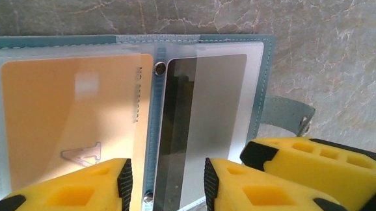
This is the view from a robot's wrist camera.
How far must the fingertips go to be at the orange card at (71,121)? [meters] Roughly is fine. 0.04 meters
